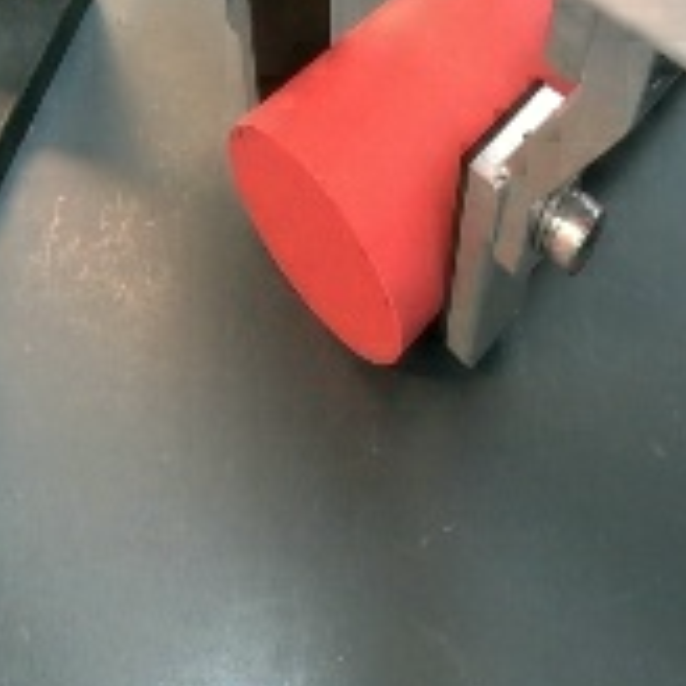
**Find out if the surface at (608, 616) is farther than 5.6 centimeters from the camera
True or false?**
true

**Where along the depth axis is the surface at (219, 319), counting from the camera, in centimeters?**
approx. 15.0 centimeters

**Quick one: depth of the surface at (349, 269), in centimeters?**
approx. 13.2 centimeters

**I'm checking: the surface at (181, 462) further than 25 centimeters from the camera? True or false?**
false

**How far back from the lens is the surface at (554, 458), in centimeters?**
approx. 13.5 centimeters

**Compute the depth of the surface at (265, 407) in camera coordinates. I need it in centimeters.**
approx. 14.1 centimeters

